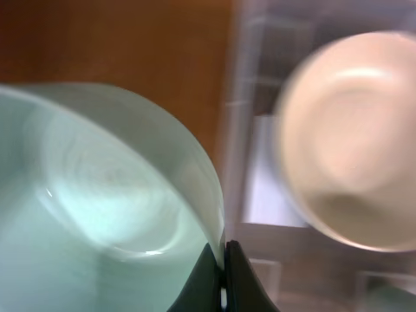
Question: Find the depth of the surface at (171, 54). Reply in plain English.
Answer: About 33.8 cm.

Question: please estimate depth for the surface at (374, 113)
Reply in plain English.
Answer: I'd estimate 30.3 cm.

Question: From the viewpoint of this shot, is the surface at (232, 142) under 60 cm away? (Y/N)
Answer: Y

